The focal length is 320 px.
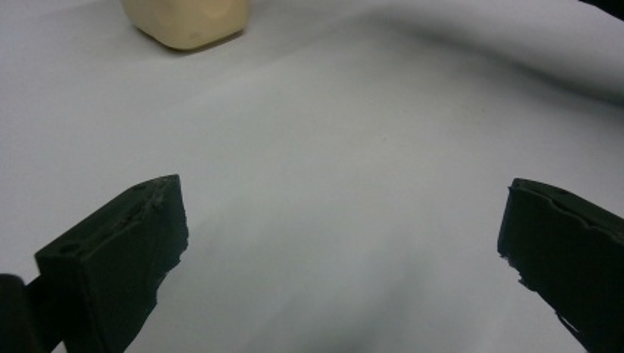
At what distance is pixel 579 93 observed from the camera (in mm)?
281

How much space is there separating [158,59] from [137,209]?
0.22 m

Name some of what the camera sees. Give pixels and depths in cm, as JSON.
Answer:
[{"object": "cup", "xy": [187, 22], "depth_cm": 23.3}]

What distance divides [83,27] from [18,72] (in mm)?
72

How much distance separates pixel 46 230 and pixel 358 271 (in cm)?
14.8

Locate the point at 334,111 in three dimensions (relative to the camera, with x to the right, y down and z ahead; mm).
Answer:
(16, -47, 228)

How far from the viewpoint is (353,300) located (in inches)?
5.64

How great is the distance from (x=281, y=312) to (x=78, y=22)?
296 mm

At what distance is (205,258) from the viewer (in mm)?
148

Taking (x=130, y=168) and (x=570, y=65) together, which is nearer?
(x=130, y=168)

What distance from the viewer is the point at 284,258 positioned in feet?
0.50

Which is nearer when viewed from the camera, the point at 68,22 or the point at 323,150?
the point at 323,150

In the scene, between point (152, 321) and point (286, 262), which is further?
point (286, 262)

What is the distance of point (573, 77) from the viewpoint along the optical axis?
0.30 m

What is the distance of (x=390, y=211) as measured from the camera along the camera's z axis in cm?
17.7

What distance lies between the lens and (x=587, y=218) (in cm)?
6.5

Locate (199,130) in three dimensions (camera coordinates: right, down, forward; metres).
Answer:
(-0.071, -0.030, 0.201)

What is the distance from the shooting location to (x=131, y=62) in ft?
0.79
